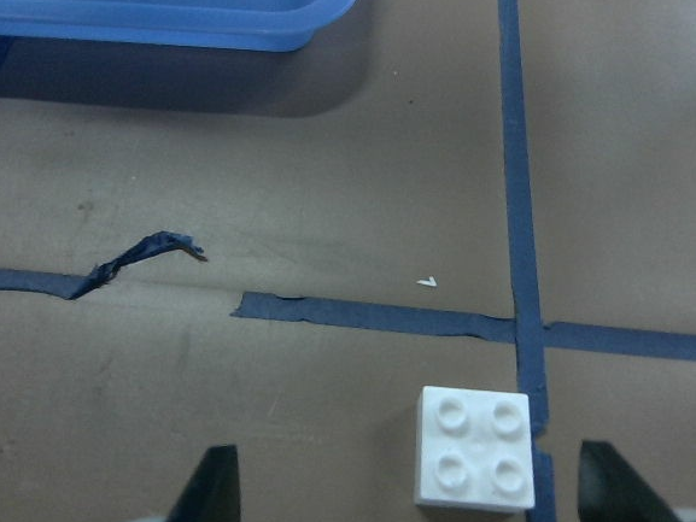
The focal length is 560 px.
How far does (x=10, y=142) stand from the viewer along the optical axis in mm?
237

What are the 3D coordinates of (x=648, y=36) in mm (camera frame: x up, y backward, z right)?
(111, -272, 149)

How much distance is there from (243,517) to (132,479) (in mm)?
37

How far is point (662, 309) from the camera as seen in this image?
0.20 m

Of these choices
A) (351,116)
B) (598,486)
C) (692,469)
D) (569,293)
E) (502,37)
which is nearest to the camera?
(598,486)

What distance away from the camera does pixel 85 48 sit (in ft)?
0.86

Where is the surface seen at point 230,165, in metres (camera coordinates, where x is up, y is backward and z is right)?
(0.039, -0.232, -0.048)

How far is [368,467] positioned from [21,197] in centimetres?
17.0

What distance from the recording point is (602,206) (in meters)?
0.22

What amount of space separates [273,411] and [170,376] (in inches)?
1.45

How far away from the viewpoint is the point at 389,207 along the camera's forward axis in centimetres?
22.3

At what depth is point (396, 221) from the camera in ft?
0.72

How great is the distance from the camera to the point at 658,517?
109 mm

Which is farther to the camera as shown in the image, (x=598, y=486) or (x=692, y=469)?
(x=692, y=469)

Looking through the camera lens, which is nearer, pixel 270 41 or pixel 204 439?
pixel 204 439

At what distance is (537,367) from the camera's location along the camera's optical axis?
7.57 inches

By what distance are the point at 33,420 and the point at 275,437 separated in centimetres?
7.9

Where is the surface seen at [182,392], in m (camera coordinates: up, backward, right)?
(-0.044, -0.188, -0.055)

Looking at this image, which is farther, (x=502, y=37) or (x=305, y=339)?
(x=502, y=37)

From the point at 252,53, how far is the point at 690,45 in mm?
214

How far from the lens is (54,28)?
24.0 cm

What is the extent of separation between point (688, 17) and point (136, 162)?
0.28 meters

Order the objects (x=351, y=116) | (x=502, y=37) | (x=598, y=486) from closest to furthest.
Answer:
1. (x=598, y=486)
2. (x=351, y=116)
3. (x=502, y=37)
